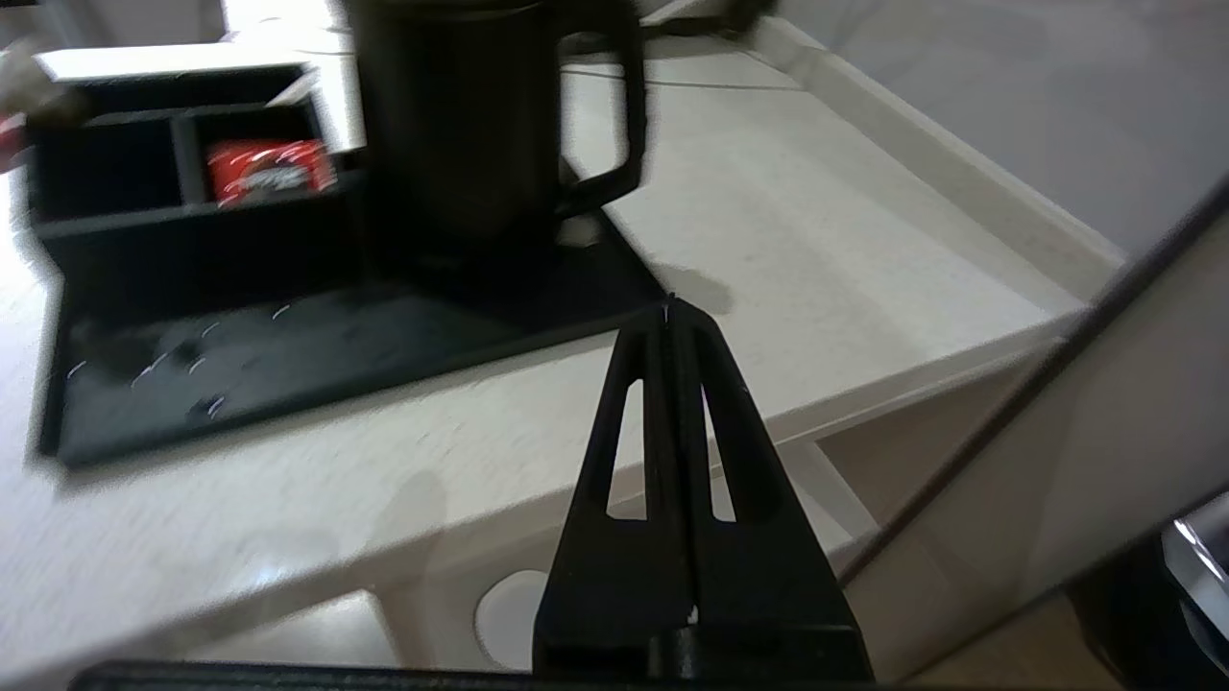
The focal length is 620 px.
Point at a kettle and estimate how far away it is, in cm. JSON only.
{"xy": [454, 56], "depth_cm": 30.1}
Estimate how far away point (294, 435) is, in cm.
32.0
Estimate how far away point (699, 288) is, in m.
0.45
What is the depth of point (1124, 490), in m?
0.51
